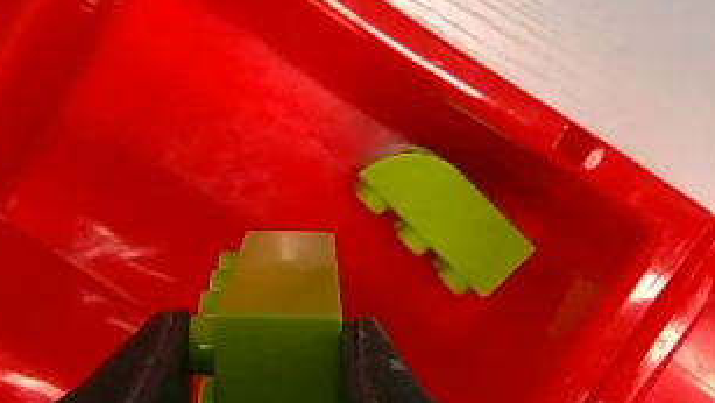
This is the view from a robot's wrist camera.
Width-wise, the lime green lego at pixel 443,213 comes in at 2.3 cm.
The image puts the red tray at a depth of 26.7 cm.
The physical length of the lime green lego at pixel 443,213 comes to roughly 4.3 cm.
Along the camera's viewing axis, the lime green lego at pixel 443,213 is 23.2 cm out.
